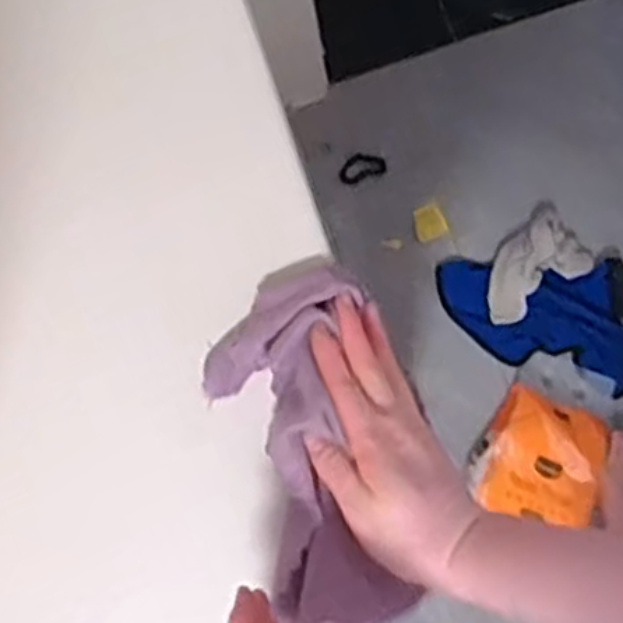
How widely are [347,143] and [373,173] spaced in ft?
0.21

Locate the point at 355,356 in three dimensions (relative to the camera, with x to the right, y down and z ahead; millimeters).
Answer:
(27, 25, 554)

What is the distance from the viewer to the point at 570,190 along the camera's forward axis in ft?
4.66

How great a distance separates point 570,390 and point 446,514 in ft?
2.95

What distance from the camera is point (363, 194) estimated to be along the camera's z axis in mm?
1423

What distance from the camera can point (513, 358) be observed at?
1378 mm

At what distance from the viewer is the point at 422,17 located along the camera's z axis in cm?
147.7

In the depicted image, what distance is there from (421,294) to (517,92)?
0.37 meters

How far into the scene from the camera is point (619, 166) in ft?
4.64

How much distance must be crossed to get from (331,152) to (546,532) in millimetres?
999

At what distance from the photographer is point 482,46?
4.673 ft

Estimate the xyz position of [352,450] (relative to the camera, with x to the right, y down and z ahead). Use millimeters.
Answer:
(25, 77, 534)

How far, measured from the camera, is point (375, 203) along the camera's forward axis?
142.3 cm

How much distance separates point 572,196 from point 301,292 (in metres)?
0.97

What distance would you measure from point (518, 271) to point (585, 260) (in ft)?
0.35

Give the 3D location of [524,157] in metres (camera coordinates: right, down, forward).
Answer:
(0.347, -0.250, 1.434)

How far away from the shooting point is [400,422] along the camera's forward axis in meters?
0.54

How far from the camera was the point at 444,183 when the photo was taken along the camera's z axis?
1.42 meters
